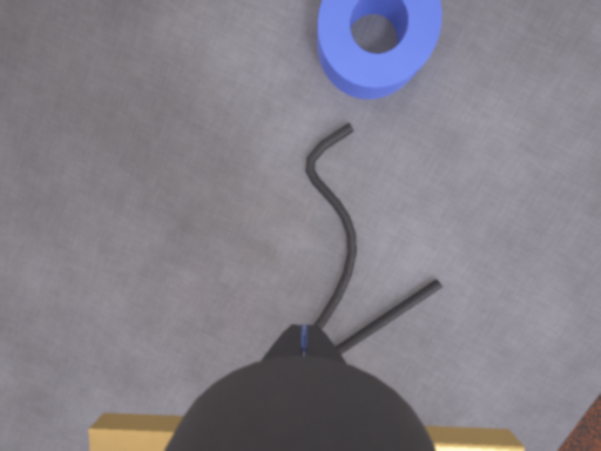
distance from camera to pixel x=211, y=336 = 19.2 centimeters.
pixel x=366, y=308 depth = 18.3 centimeters.
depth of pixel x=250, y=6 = 15.9 centimeters.
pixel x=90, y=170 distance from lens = 17.9 centimeters.
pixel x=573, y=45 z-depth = 15.3 centimeters.
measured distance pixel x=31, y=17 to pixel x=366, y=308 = 29.9 centimeters.
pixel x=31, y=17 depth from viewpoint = 16.7 centimeters.
